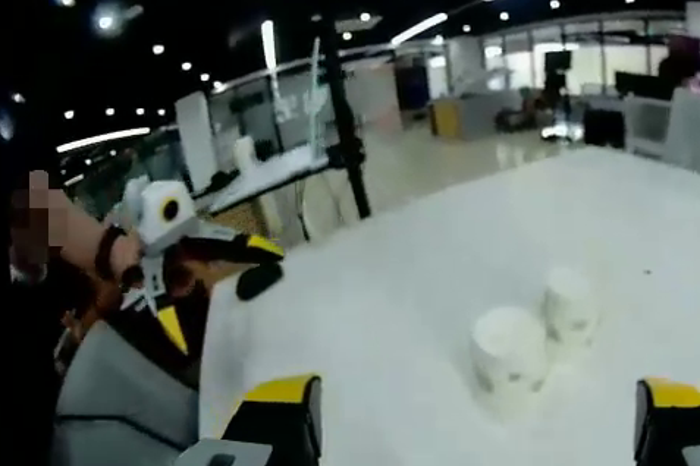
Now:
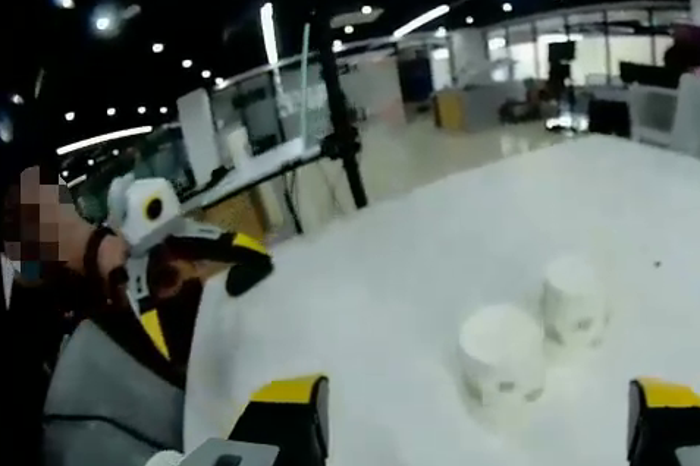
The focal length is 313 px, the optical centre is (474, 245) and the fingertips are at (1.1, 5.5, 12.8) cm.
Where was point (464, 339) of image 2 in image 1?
[478, 336]
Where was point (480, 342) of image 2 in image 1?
[492, 339]
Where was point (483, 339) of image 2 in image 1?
[496, 337]
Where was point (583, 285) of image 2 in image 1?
[579, 290]
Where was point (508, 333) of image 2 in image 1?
[518, 333]
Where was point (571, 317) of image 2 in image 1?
[568, 318]
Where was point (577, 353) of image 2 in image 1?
[573, 351]
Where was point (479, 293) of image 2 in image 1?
[481, 298]
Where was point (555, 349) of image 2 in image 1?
[554, 346]
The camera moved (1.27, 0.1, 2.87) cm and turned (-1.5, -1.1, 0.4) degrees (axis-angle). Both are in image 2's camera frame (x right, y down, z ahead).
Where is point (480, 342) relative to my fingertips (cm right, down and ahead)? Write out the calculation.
Same point in image 1: (492, 339)
Lens distortion: small
Without the rotation = (492, 339) rotated by (1.5, 1.1, -0.4) degrees = (499, 330)
Disparity in x = 499 − 480 = 19 px
Pixels from centre = 499 − 474 = 25 px
Depth = (focal length × move right − pixels from centre × move ahead) ÷ disparity = (313 × 1.27 − 25 × 2.87) ÷ 19 = (397.51 − 71.75) ÷ 19 = 325.76 ÷ 19 = 17.1 cm
Right of the camera ≈ 0.3 cm
Down from the camera ≈ 5.5 cm
From the fingertips = (right, down, depth) − fingertips = (0.3, 5.5, 17.1) − (1.1, 5.5, 12.8) = (-0.8, 0.0, 4.3) cm
Is that point where the fingertips would close? no
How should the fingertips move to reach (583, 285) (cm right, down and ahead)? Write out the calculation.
Same point in image 1: (579, 290)
Lens distortion: small
Without the rotation = (579, 290) rotated by (1.5, 1.1, -0.4) degrees = (586, 281)
Disparity in y = 281 − 285 = -4 px, too small to triangulate
Depth ≈ 21.8 cm
Right of the camera ≈ 7.9 cm
Down from the camera ≈ 2.9 cm
From the fingertips = (right, down, depth) − fingertips = (7.9, 2.9, 21.8) − (1.1, 5.5, 12.8) = (6.8, -2.6, 9.0) cm
Is that point where the fingertips would close? no
